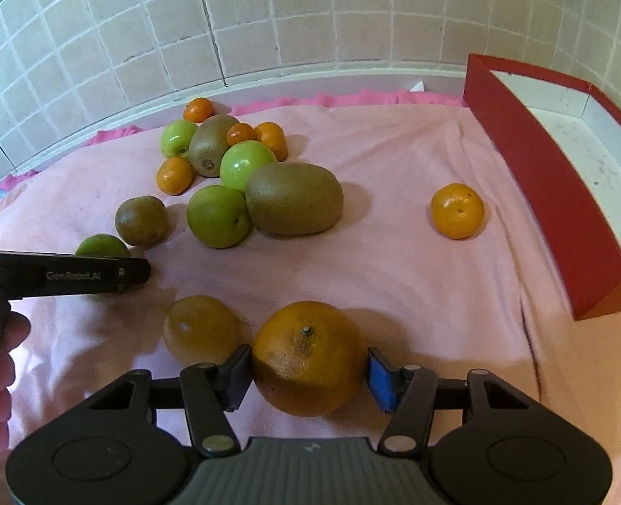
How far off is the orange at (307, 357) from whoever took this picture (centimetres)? around 11.5 centimetres
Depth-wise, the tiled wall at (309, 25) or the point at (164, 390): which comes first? the point at (164, 390)
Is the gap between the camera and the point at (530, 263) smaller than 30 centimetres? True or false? true
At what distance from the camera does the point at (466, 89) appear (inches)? around 12.1 inches
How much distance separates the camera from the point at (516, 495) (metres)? around 0.032 metres
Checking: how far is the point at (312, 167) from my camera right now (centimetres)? around 21.7 centimetres
